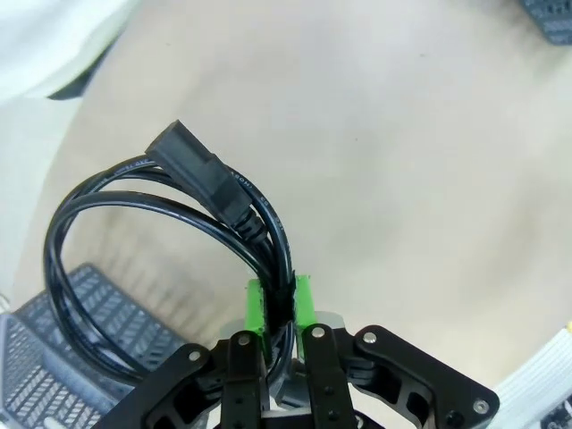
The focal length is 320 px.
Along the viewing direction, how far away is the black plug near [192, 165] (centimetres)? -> about 11.5 centimetres
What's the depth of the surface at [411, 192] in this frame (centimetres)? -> about 25.9 centimetres
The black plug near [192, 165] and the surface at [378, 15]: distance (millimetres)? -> about 199 millimetres
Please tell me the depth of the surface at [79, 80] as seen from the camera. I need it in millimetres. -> about 240 millimetres
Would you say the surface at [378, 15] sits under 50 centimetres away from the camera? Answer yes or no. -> yes
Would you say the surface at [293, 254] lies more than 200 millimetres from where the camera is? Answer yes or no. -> yes
